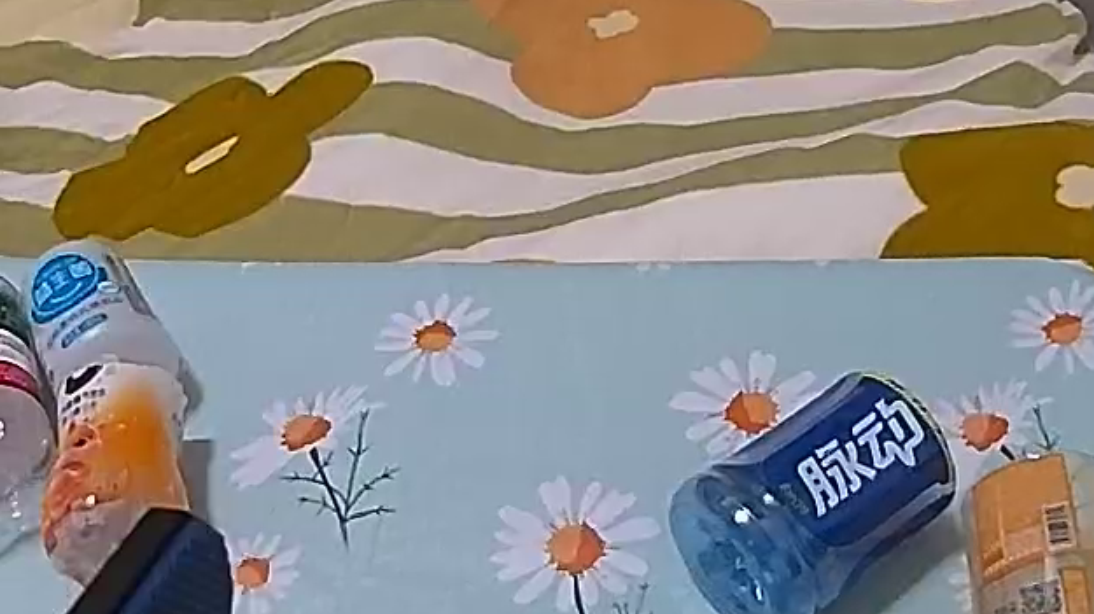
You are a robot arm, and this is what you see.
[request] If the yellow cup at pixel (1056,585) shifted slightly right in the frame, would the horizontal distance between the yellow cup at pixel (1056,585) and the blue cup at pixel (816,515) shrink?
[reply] No
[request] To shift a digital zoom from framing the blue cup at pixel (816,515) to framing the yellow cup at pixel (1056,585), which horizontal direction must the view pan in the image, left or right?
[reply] Right
